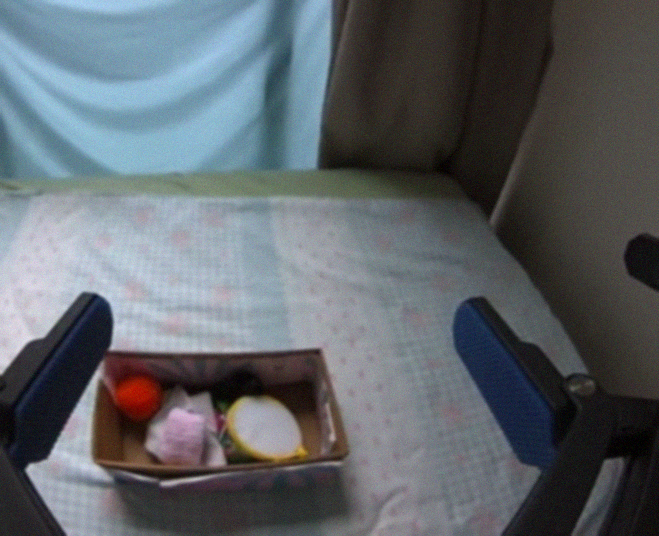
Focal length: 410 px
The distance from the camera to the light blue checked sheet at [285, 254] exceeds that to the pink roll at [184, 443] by 36.6 cm.
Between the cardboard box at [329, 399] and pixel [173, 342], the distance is 28.9 cm.
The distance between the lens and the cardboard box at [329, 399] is 53.5 cm.
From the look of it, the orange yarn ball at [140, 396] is 50.4 cm from the camera.
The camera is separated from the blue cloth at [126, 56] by 87.9 cm.
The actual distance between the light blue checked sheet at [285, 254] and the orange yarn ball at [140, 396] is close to 41.8 cm.
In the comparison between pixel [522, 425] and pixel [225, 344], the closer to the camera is pixel [522, 425].
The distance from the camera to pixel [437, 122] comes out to 96.5 cm.
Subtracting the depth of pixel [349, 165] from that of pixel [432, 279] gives -26.3 cm.
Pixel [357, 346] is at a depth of 70.3 cm.
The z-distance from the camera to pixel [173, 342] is 64.8 cm.
